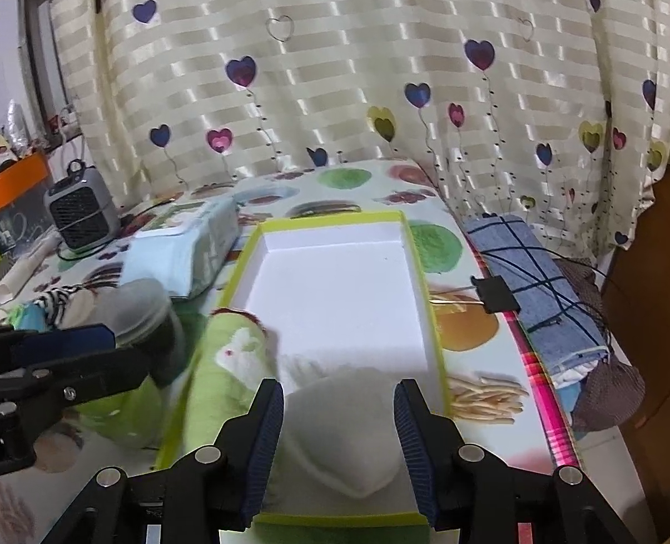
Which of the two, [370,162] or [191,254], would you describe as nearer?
[191,254]

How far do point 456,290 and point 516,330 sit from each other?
6.7cm

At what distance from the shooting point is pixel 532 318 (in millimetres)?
491

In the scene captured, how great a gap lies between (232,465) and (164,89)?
2.274ft

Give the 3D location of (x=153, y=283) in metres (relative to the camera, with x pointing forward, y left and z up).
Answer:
(0.239, 0.141, -0.006)

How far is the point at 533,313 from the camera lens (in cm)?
49.5

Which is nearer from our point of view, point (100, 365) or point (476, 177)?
point (100, 365)

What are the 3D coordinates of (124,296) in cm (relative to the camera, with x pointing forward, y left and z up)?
(23.3, 16.6, -1.6)

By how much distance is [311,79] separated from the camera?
1.816 ft

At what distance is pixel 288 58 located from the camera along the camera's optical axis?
0.52 m

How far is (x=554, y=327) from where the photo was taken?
0.47 m

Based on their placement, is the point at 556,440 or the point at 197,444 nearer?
the point at 197,444

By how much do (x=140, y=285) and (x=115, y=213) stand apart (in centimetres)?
34.1

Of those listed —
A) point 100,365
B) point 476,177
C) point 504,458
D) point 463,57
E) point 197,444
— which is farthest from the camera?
point 476,177

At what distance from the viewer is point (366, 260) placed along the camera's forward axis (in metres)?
0.33

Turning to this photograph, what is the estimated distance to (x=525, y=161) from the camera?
616 millimetres

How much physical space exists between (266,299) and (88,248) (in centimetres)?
40.8

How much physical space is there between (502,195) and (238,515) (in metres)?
0.77

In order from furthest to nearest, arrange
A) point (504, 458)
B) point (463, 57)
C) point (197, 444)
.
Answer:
point (463, 57)
point (504, 458)
point (197, 444)

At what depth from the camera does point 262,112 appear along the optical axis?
2.011 feet

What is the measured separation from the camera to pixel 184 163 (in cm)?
61.9

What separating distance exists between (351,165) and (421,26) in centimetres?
29.3

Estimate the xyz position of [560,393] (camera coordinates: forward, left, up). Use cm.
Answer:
(47.7, -39.6, -20.4)
